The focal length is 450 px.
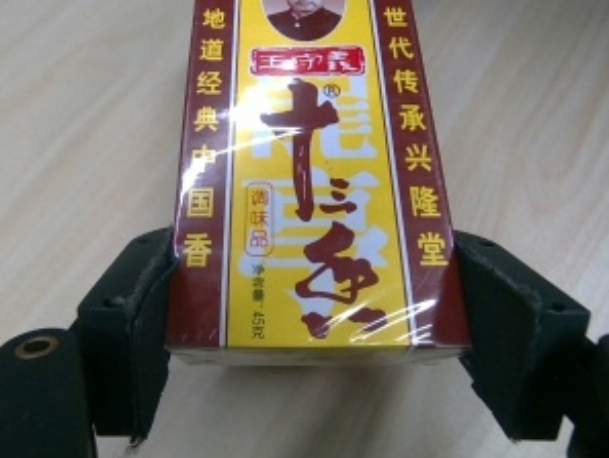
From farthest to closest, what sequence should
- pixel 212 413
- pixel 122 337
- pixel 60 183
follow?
pixel 60 183 → pixel 212 413 → pixel 122 337

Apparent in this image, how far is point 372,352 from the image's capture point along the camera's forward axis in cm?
7.9

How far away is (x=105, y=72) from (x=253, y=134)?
0.12 metres

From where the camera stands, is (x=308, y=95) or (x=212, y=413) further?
(x=212, y=413)

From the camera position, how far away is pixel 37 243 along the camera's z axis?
143 mm

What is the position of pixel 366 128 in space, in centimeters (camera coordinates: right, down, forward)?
(1.2, -2.0, 9.1)

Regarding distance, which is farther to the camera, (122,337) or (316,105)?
(316,105)

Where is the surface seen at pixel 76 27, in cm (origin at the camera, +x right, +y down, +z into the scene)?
(-10.1, -8.9, 18.8)

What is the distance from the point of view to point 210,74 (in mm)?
94

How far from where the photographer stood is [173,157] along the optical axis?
0.16 m

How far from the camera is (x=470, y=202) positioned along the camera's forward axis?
147 mm

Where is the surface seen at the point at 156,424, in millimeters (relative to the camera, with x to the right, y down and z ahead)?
(-41, 54, 119)

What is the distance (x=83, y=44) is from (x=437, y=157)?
0.17 metres

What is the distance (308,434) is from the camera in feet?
0.39

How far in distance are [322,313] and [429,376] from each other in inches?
2.42

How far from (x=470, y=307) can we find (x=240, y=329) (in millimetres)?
42

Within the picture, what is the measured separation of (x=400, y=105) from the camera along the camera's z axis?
94 mm

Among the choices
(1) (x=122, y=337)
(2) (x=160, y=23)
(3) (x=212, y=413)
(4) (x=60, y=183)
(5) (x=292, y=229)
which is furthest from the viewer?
(2) (x=160, y=23)

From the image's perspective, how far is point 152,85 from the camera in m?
0.17

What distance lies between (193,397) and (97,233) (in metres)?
0.06

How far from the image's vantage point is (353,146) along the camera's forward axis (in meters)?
0.09

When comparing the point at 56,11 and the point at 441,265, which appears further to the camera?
the point at 56,11
